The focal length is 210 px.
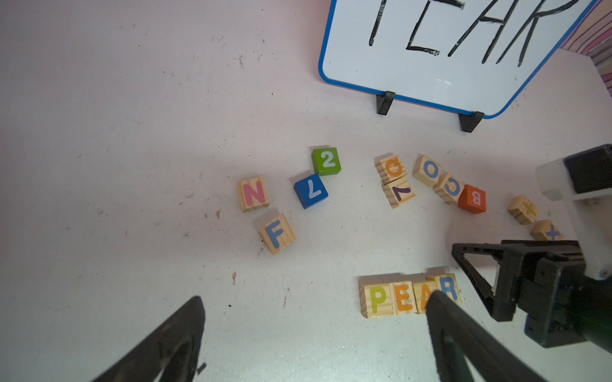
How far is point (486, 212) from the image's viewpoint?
0.306 meters

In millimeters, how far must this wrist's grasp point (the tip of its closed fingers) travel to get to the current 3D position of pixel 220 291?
146

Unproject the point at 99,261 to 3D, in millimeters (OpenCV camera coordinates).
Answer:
(-188, 63, 194)

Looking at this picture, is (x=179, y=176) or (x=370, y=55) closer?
(x=179, y=176)

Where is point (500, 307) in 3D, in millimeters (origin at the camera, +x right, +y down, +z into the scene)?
(181, 105, 200)

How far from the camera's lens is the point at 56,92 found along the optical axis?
0.229m

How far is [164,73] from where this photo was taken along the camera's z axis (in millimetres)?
263

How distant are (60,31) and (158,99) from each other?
137 millimetres

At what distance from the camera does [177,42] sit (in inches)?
11.03

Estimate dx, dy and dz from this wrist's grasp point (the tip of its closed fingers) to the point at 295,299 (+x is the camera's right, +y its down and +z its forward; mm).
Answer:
(-12, 57, 124)

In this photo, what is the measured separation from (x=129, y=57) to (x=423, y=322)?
452mm

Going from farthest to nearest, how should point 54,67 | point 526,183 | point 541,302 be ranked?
point 526,183, point 54,67, point 541,302

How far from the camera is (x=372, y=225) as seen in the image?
0.861 feet

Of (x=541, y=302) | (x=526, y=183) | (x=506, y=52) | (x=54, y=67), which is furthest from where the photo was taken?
(x=526, y=183)

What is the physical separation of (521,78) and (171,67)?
1.539 feet

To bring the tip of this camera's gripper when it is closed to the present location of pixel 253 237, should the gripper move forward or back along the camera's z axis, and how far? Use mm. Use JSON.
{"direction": "forward", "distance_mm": 133}

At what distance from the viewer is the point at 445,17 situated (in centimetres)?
24.9

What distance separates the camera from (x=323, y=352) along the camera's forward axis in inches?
8.31

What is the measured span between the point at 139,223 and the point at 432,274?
1.071ft

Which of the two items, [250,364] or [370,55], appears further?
[370,55]

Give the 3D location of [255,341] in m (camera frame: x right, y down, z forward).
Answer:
(-0.048, 0.136, 0.202)

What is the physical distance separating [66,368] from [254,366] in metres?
0.146

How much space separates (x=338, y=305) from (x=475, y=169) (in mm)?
282

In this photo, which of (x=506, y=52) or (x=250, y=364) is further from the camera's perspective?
(x=506, y=52)

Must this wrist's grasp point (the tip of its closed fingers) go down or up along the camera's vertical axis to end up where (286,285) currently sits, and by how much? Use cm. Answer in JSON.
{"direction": "down", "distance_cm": 4.4}

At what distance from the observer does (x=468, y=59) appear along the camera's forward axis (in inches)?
11.03

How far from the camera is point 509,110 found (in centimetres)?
38.6
